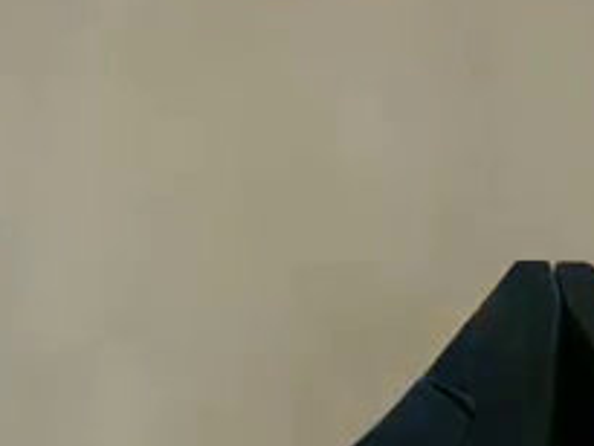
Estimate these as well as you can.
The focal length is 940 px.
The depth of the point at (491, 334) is 8 centimetres.
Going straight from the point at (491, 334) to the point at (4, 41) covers 27 centimetres.
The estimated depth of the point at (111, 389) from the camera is 30 centimetres.
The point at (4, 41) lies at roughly 32 centimetres from the camera.
